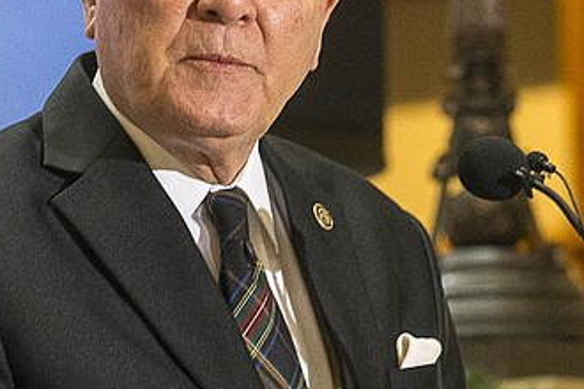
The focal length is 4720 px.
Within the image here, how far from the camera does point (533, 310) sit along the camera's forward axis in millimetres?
9400

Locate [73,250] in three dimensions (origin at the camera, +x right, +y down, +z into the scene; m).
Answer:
(-0.19, 0.05, 4.10)

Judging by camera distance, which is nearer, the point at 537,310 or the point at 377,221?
the point at 377,221

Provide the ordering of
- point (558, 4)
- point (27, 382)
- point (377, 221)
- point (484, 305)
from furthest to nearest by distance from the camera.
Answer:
point (558, 4) > point (484, 305) > point (377, 221) > point (27, 382)

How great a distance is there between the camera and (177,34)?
13.6 feet

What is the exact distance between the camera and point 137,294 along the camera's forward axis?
13.3 feet

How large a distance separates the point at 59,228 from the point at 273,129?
191 cm

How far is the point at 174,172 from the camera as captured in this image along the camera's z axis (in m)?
4.27

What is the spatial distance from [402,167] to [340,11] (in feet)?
34.9

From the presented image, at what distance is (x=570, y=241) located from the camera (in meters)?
15.1

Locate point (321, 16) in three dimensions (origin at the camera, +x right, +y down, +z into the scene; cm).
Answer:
(3, -16, 437)

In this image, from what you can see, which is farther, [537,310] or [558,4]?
[558,4]

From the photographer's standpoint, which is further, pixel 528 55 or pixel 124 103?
pixel 528 55

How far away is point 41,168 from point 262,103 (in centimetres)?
21

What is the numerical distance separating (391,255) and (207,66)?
1.76 ft

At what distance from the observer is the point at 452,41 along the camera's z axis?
10.3 meters

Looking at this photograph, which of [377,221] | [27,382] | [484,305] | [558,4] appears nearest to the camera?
[27,382]

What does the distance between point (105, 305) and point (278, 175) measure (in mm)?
492

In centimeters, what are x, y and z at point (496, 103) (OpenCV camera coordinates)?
(44, -19, 1007)

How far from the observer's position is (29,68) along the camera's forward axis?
18.6ft

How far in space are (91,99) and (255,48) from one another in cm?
21

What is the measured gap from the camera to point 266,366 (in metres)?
4.09

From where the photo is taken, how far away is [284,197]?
4.47 metres
